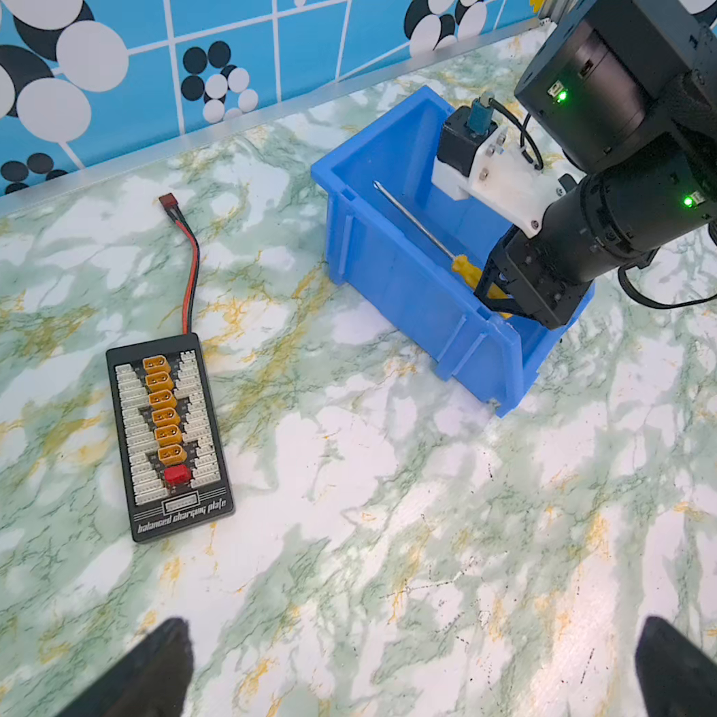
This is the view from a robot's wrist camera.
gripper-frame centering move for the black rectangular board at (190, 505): Left by 153 millimetres and down by 135 millimetres
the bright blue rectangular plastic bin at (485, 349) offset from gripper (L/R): Right by 68 millimetres
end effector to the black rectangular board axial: 197 millimetres
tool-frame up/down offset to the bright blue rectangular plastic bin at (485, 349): Down by 53 millimetres
